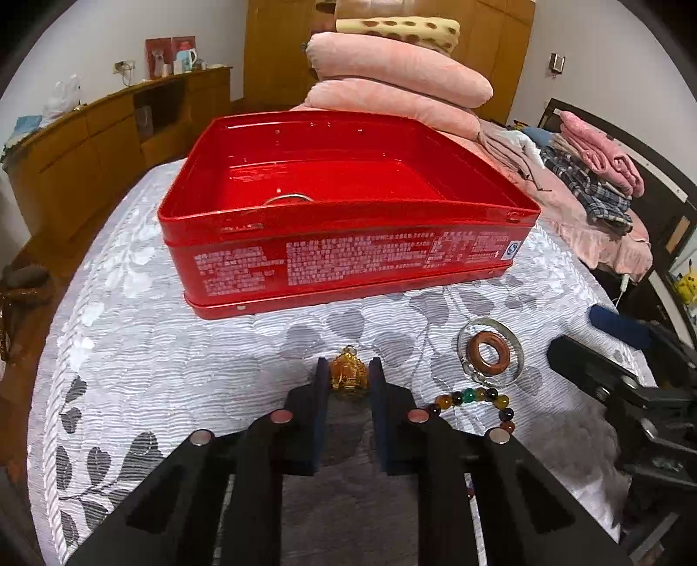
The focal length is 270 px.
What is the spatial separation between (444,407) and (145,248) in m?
0.240

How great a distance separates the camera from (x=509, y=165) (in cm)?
69.0

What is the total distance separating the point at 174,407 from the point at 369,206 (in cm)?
13.4

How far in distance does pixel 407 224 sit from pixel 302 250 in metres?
0.054

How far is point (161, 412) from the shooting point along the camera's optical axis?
99mm

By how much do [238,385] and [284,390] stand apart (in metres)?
0.023

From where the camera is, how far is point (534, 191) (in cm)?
67.3

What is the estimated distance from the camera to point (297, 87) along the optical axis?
2.714m

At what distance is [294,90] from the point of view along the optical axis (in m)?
2.749

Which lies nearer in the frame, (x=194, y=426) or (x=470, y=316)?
(x=194, y=426)

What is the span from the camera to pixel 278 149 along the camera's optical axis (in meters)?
0.276

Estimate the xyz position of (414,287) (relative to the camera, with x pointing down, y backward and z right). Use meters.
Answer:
(-0.006, -0.174, 0.044)

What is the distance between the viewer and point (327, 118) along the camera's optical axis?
264 mm

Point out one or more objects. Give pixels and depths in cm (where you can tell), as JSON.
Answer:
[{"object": "thin silvery bangle", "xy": [288, 200]}, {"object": "gold pendant", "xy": [347, 378], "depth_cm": 12.5}, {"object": "red tin", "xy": [348, 257], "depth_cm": 13.5}, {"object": "leaf-patterned bedspread", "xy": [174, 348], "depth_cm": 12.3}]

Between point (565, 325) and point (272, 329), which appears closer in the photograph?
point (272, 329)

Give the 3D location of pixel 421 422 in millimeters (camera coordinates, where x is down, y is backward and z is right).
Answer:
(39, -74, 22)

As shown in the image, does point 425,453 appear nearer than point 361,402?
Yes

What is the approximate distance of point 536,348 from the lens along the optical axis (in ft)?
0.508
